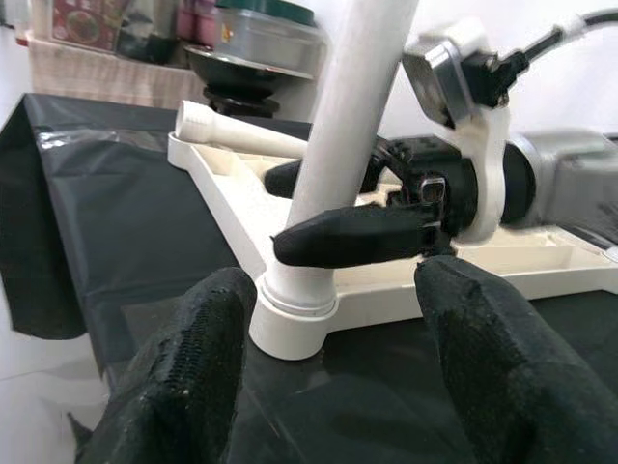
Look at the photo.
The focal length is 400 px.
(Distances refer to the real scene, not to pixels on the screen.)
distance the spot at pixel <586, 288> and the spot at pixel <154, 297>
Tell me briefly.
About 453 mm apart.
Is the camera more than 100 mm away from the spot at pixel <154, 297>?
yep
What's the straight distance from the spot at pixel <336, 304> over to the spot at pixel <601, 191>? Answer in a sentence.
The distance is about 160 mm.
